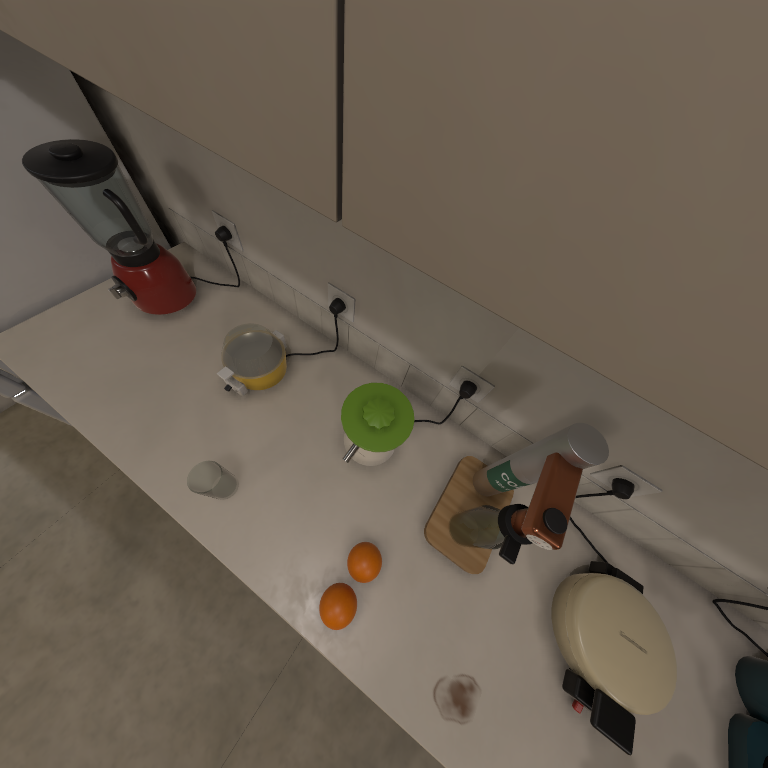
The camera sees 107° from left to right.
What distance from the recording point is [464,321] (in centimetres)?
53.7

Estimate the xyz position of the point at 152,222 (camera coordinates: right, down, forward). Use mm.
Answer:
(-750, -523, 910)

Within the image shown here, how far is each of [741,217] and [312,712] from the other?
173.1 cm

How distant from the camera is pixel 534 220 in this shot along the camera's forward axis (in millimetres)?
103

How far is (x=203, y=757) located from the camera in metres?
1.014

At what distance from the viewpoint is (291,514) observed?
2.076 ft

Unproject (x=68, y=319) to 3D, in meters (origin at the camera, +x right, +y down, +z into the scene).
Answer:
(-0.882, -0.180, 0.785)

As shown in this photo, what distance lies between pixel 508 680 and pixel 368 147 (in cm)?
84.1

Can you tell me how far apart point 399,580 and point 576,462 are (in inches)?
17.23

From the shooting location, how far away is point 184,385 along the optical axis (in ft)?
2.432

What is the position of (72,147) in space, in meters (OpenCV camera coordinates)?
(-0.604, -0.459, 0.545)

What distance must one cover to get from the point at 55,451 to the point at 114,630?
90.6 centimetres

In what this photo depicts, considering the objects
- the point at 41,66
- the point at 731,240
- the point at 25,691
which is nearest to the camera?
the point at 731,240

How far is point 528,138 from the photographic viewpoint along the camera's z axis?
89 mm

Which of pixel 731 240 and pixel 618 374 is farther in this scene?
pixel 618 374

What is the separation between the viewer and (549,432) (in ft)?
2.022

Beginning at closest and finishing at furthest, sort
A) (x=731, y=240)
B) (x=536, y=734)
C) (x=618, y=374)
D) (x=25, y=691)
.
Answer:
(x=731, y=240) < (x=618, y=374) < (x=536, y=734) < (x=25, y=691)

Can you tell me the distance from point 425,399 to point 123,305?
0.934m

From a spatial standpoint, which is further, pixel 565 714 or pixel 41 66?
pixel 41 66

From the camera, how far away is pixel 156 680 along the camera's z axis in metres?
1.088

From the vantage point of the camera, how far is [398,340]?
694mm

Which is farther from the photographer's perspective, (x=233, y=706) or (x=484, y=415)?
(x=233, y=706)

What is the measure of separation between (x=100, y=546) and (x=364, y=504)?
1.430 meters
